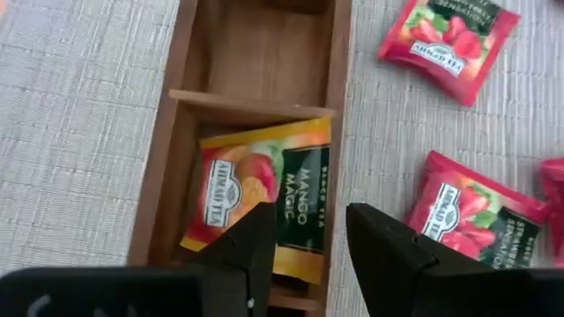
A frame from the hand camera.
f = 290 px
[request] Seen from the camera, would moving rightward make the gripper's sideways miss of the red strawberry sachet at (472,215) worse?
[reply] No
[request] If the gripper visits the red strawberry sachet at (472,215) and then comes home, is the outward part of the trip rightward as seen from the wrist camera?
[reply] Yes
